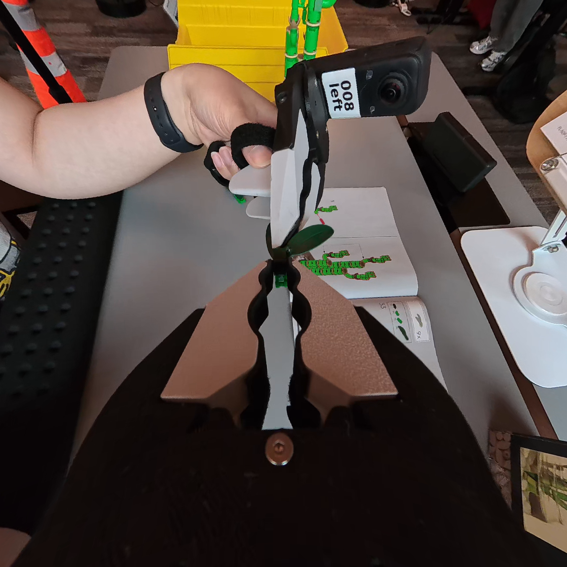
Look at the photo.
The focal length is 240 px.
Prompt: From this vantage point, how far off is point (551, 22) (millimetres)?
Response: Looking through the camera, point (551, 22) is about 1427 millimetres away.

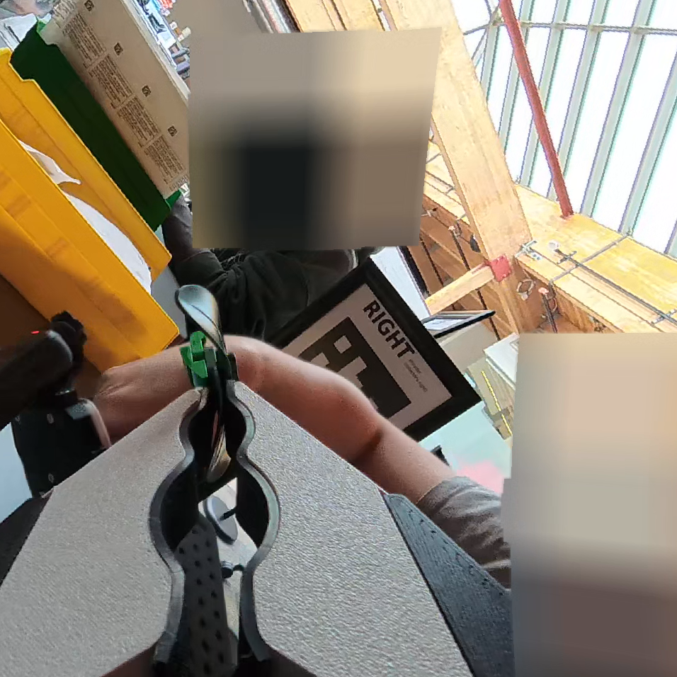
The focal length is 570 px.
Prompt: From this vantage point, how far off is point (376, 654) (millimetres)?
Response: Looking through the camera, point (376, 654) is about 67 millimetres away.

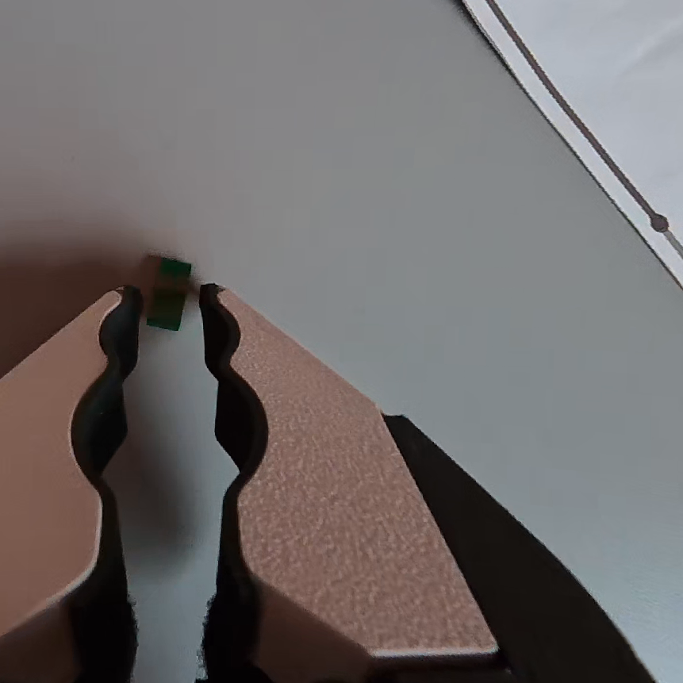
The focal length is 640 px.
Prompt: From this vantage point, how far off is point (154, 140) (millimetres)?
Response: Looking through the camera, point (154, 140) is about 158 millimetres away.

